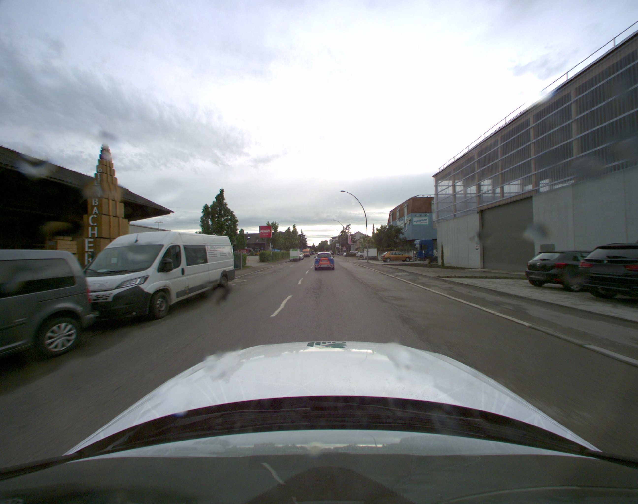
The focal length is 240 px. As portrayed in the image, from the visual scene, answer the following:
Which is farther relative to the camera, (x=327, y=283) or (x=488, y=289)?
(x=327, y=283)

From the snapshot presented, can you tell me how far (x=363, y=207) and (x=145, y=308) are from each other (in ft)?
98.9

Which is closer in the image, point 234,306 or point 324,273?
point 234,306

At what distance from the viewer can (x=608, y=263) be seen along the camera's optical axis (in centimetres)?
664

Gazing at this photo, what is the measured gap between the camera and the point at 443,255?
106 feet

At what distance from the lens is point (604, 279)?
263 inches

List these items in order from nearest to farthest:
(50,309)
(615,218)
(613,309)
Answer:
1. (50,309)
2. (613,309)
3. (615,218)

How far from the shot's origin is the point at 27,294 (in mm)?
3710

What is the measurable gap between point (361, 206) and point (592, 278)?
2707cm

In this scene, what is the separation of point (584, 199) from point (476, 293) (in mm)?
13707

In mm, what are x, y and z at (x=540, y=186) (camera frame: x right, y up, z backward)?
(16110, 4717, -17722)

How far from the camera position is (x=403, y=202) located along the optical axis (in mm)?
48770

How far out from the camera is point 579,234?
15.2m

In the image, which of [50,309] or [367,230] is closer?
[50,309]

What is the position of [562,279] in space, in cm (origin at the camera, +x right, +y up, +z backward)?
(856, -102, -857)

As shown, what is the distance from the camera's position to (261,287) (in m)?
11.2

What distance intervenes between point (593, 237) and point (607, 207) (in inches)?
71.4

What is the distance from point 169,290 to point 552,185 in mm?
23362

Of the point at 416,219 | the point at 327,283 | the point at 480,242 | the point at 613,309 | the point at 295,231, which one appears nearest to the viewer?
the point at 613,309

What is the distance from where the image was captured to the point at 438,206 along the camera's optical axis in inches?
1320

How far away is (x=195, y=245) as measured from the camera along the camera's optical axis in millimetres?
8184

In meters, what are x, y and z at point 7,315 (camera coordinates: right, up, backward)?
(-4.52, -0.92, -3.42)

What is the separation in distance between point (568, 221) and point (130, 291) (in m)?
23.4
